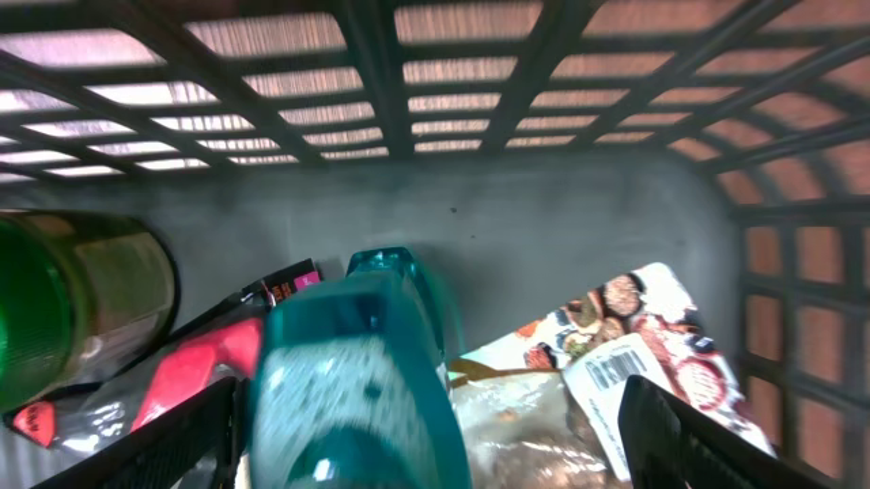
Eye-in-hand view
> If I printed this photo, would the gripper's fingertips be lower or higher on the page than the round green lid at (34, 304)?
In the photo, the gripper's fingertips appear lower than the round green lid at (34, 304).
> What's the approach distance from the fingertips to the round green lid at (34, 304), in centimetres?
That'd be 3.8 cm.
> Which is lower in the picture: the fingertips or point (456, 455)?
In the picture, point (456, 455) appears lower than the fingertips.
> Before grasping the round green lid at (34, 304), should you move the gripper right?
nope
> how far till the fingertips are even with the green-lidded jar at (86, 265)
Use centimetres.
6.1 cm.
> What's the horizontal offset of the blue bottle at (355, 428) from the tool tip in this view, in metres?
It's 0.011 m to the left.
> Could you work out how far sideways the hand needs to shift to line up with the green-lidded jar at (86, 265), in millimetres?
It's 120 mm to the left.
